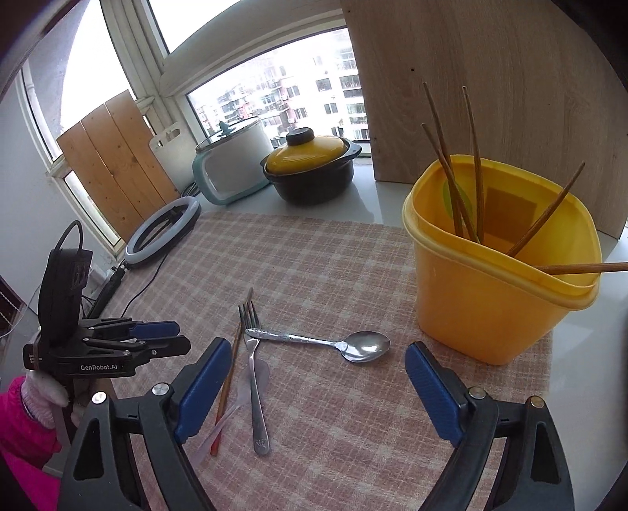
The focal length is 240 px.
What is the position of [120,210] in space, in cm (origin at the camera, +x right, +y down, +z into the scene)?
(-56.8, -18.3, 50.9)

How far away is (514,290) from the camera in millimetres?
95

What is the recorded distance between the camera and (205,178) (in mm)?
435

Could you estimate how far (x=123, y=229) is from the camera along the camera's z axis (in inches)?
20.99

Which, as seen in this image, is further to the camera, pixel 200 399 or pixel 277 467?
pixel 277 467

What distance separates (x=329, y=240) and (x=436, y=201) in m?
0.190

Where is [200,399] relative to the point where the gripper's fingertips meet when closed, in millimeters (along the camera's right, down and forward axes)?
(-45, 11, -54)

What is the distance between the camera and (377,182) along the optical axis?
1.367ft

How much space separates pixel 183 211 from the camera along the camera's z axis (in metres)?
0.567

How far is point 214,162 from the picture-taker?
43.2 centimetres

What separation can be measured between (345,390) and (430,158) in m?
0.364

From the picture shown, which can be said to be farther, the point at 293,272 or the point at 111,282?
the point at 111,282

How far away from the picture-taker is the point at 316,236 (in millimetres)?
355

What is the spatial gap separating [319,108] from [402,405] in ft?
1.945

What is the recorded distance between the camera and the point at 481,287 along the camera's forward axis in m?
0.114

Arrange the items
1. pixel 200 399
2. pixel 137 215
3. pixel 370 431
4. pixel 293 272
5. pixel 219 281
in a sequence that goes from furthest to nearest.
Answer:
pixel 137 215 → pixel 219 281 → pixel 293 272 → pixel 370 431 → pixel 200 399

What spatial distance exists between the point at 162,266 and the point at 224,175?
23.6cm

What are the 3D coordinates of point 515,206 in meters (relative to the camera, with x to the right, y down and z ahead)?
(0.172, -0.058, 0.149)

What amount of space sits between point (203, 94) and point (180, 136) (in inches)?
6.29

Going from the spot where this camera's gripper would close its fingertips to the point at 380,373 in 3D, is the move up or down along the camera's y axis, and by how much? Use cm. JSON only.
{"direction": "down", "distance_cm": 5.8}

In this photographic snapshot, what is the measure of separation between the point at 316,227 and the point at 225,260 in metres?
0.160

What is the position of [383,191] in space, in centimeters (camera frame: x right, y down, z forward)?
(11.8, -14.3, 39.3)

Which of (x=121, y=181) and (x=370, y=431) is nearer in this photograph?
(x=370, y=431)

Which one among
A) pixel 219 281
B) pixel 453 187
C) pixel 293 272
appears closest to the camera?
pixel 453 187

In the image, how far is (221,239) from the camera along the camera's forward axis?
1.403 feet

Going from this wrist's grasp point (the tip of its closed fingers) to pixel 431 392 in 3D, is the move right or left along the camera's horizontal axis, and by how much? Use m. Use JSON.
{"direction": "right", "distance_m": 0.045}

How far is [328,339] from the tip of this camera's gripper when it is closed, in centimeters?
12.2
